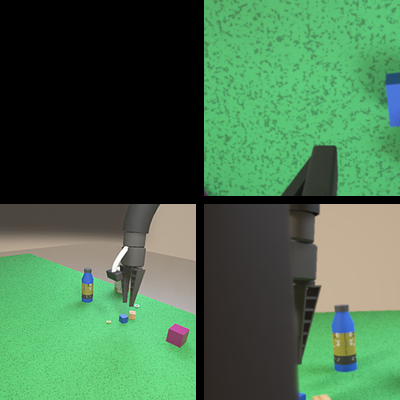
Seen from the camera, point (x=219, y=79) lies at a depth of 19.1 centimeters.
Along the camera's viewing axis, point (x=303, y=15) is 16.4 centimeters out.
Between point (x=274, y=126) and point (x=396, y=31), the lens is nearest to point (x=396, y=31).
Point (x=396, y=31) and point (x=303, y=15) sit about 5.3 centimeters from each other.
